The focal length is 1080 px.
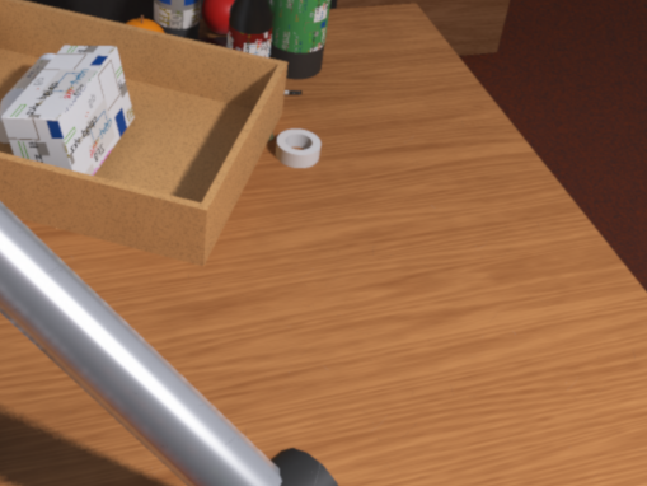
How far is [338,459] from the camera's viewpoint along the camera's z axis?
0.952 metres

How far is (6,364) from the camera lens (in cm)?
98.9

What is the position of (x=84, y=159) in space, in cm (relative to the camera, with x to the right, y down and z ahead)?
(-25.6, -8.9, 115.8)

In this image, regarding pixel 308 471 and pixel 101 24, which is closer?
pixel 308 471

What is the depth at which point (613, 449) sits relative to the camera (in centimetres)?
99.8

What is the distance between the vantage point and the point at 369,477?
94.2 cm

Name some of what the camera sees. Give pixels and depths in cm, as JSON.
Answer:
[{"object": "box", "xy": [71, 110], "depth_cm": 112.4}]

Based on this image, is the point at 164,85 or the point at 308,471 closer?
the point at 308,471

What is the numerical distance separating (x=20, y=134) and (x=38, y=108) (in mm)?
33

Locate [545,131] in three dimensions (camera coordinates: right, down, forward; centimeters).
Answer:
(54.3, -27.2, 264.9)

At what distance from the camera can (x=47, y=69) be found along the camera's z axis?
1.187 metres

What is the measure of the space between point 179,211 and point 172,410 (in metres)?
0.354

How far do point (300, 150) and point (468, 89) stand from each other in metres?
0.299

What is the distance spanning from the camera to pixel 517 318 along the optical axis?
111.5 centimetres

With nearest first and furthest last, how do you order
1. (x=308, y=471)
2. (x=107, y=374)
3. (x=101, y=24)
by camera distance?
1. (x=107, y=374)
2. (x=308, y=471)
3. (x=101, y=24)

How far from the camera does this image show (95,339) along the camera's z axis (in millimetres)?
742

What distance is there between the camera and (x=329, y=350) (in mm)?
1050

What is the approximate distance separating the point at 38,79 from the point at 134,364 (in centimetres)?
52.4
